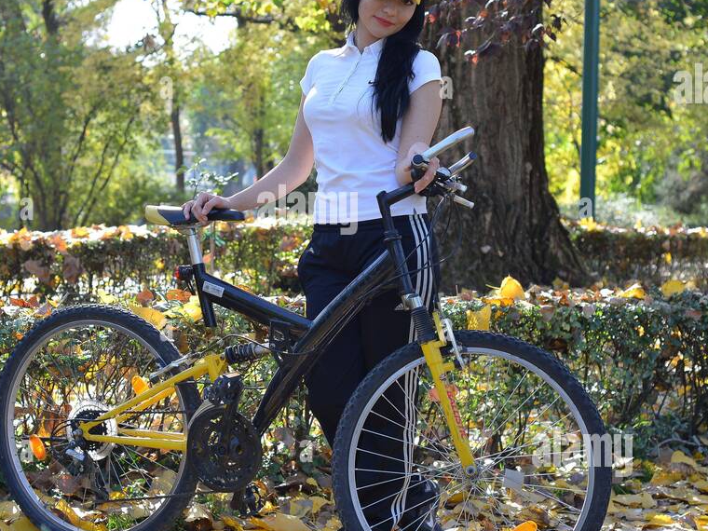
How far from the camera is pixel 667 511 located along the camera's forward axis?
5.22 m

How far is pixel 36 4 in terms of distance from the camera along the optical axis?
26691 millimetres

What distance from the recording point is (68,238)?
11.0 metres

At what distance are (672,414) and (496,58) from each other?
133 inches

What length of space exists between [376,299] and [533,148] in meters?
5.34

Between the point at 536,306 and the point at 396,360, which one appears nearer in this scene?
the point at 396,360

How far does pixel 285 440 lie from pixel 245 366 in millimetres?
1088

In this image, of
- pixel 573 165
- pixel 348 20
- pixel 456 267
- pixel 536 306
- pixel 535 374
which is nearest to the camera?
pixel 535 374

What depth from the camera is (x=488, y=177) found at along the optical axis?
906 cm

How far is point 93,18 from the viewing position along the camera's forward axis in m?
26.8

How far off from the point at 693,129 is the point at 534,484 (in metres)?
27.9

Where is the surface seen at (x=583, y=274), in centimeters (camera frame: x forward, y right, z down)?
(932, 166, 6)

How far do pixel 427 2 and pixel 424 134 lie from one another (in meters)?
4.14

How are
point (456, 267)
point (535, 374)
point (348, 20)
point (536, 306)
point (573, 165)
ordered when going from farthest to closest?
point (573, 165), point (456, 267), point (536, 306), point (348, 20), point (535, 374)

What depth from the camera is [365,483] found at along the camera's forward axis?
155 inches

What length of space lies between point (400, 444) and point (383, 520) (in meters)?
0.24

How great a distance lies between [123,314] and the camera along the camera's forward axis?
4.37 metres

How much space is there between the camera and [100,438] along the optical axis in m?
4.36

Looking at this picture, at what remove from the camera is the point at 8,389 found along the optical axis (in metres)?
4.41

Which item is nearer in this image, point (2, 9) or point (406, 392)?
point (406, 392)

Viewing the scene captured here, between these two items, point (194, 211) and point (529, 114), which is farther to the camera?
point (529, 114)

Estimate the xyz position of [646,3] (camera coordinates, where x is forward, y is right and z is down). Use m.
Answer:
(25.18, 5.73, -5.13)

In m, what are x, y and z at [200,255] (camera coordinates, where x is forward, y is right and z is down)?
(4.27, -0.51, -0.03)
